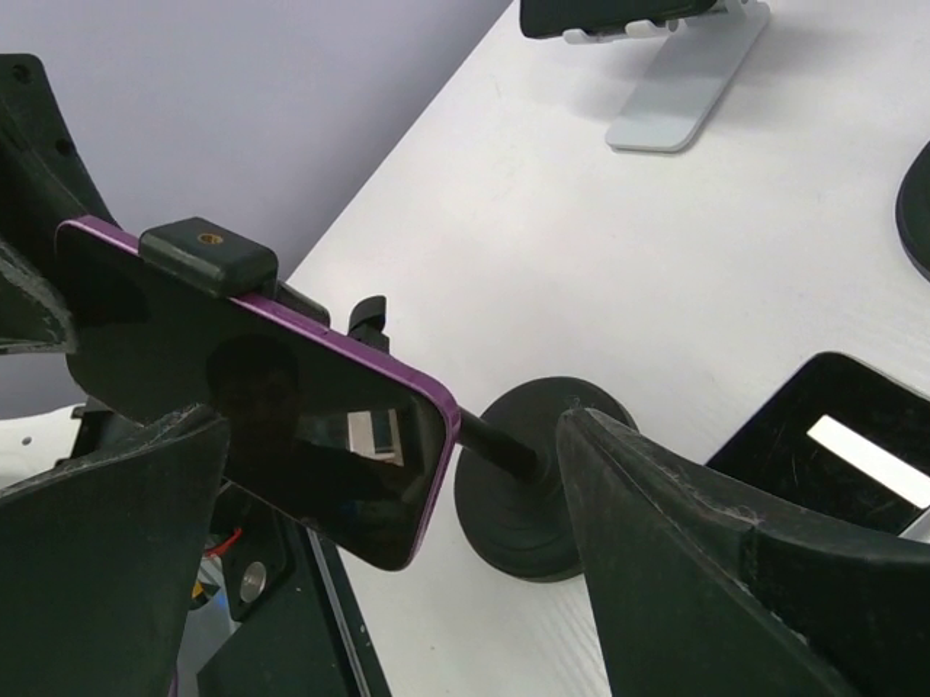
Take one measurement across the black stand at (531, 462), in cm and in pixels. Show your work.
Real size ≈ 11.1 cm
Endpoints: (494, 565), (563, 377)
Size in the image = sqrt((563 - 494)^2 + (565 - 377)^2) = 200 px
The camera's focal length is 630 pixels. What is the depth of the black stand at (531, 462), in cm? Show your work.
Depth = focal length * real size / size in the image = 630 * 11.1 / 200 = 35.0 cm
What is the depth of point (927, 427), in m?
0.228
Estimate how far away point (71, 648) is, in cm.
7.9
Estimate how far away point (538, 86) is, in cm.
52.9
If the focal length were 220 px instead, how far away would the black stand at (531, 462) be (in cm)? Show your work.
Depth = focal length * real size / size in the image = 220 * 11.1 / 200 = 12.2 cm
